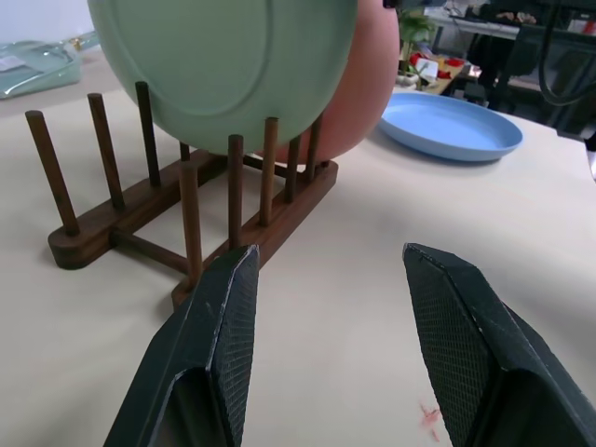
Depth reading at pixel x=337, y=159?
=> 40.0 cm
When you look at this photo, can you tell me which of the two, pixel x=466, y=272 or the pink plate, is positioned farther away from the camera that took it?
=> the pink plate
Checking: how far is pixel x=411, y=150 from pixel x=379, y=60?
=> 21.3 cm
